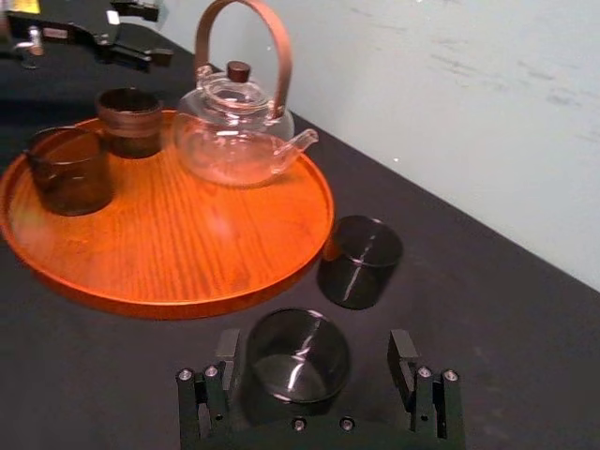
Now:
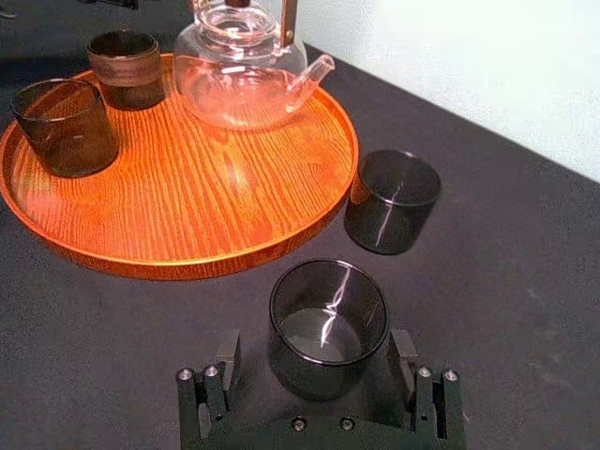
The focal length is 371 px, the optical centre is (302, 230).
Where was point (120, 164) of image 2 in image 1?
[114, 207]
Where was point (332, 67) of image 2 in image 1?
[315, 139]
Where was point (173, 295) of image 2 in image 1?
[155, 333]
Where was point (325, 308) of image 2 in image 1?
[295, 355]
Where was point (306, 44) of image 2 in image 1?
[294, 114]
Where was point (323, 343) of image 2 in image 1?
[292, 387]
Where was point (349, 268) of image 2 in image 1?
[319, 318]
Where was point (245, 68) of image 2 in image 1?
[238, 132]
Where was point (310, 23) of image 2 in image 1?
[298, 96]
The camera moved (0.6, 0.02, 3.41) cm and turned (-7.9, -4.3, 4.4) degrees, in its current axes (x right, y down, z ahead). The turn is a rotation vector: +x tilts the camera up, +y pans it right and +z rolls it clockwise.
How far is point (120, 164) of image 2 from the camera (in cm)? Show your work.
In image 1: (114, 207)
Lens distortion: small
Corrected for the turn = (114, 207) rotated by (7.9, 4.3, -4.4) degrees = (142, 170)
Disparity in x = 142 - 120 = 22 px
Pixels from centre = 142 - 302 = -160 px
Depth = (focal length * move right - pixels from centre * move ahead) / disparity = (371 * 0.6 - (-160) * 3.41) / 22 = (222.6 - (-545.6)) / 22 = 768.2 / 22 = 34.9 cm
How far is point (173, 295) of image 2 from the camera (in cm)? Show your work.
In image 1: (155, 333)
Lens distortion: small
Corrected for the turn = (155, 333) rotated by (7.9, 4.3, -4.4) degrees = (196, 287)
Disparity in x = 196 - 173 = 23 px
Pixels from centre = 196 - 302 = -106 px
Depth = (focal length * move right - pixels from centre * move ahead) / disparity = (371 * 0.6 - (-106) * 3.41) / 23 = (222.6 - (-361.46)) / 23 = 584.06 / 23 = 25.4 cm
